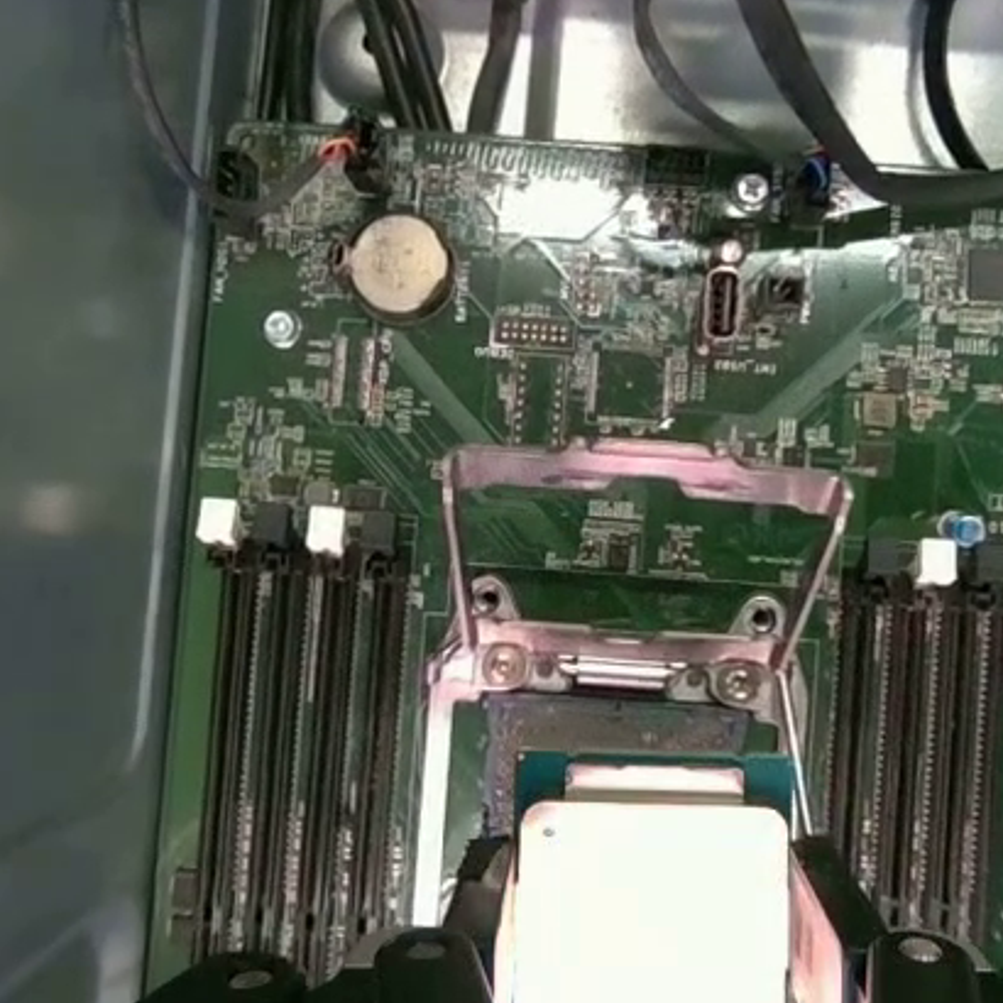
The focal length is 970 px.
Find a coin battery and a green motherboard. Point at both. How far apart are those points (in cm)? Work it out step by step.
Coin battery: pixel (399, 265), depth: about 19.6 cm
Green motherboard: pixel (625, 338), depth: about 20.1 cm
Gap across the image: about 4.8 cm
Depth gap = 20.1 - 19.6 = 0.5 cm
Distance = sqrt(gap across the image^2 + depth gap^2) = sqrt(4.8^2 + 0.5^2) = 4.8 cm
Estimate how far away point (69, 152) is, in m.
0.148
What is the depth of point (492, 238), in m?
0.202
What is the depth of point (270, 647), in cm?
19.4
